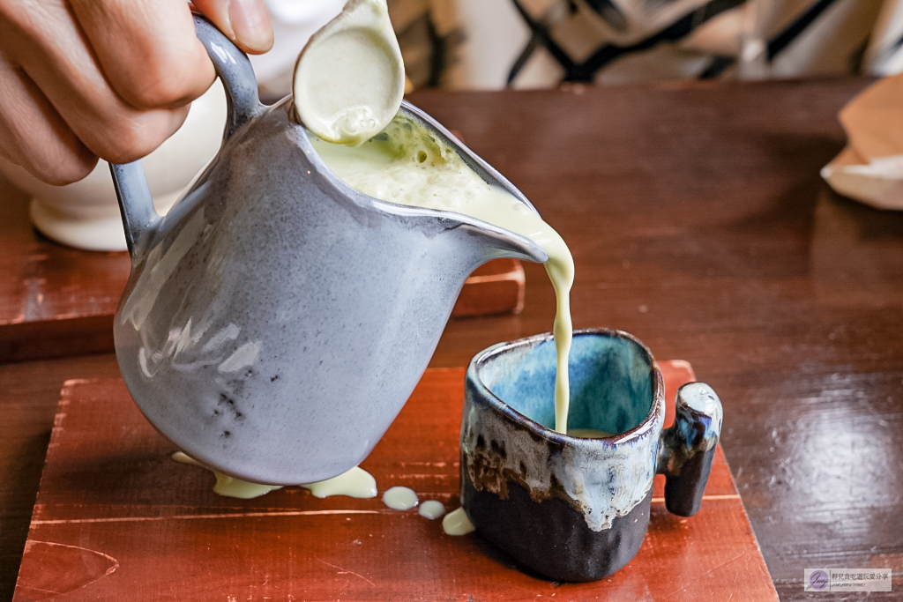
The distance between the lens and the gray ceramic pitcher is 391 mm.
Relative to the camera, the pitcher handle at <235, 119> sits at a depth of 405 mm.
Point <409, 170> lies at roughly 428 mm from the camera.
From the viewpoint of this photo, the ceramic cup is 417 mm away.
